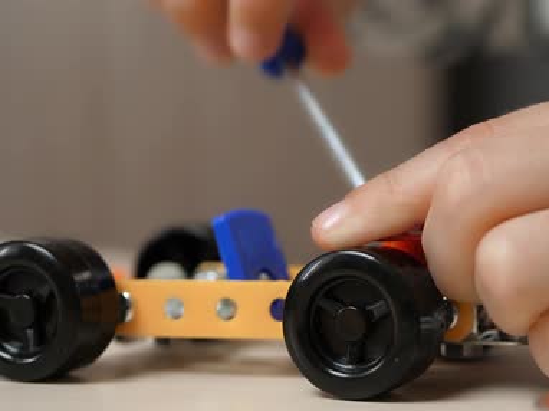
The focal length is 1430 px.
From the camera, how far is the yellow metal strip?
~0.292 m
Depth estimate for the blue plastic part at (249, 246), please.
~0.310 m
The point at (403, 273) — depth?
~0.262 m
